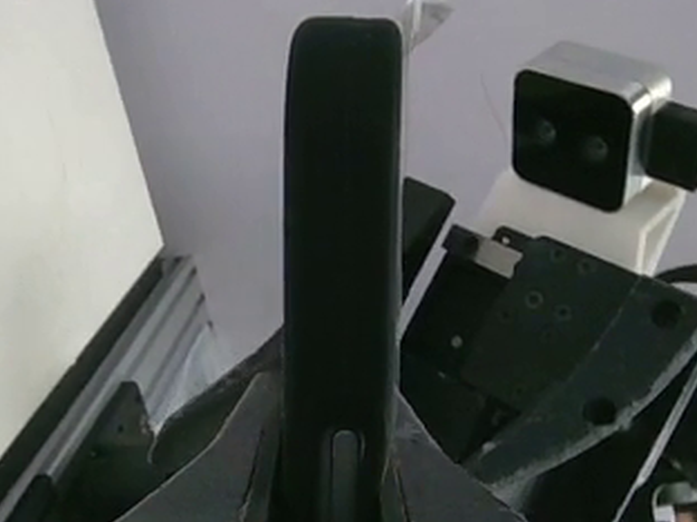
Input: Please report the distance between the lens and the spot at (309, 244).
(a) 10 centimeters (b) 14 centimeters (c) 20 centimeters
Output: a
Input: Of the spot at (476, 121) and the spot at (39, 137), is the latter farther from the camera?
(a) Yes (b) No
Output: b
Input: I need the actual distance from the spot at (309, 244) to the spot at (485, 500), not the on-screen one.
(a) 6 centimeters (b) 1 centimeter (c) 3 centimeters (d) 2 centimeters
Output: c
